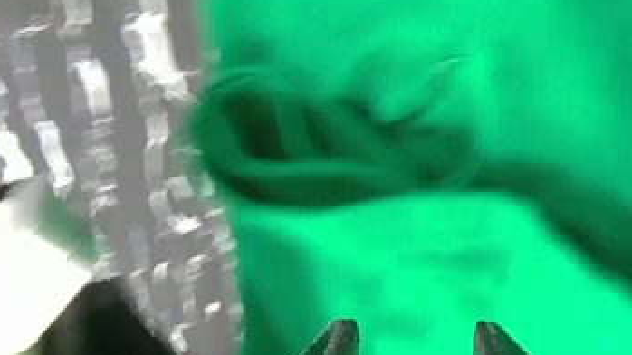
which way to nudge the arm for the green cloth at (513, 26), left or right right
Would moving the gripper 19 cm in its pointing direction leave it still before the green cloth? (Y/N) N
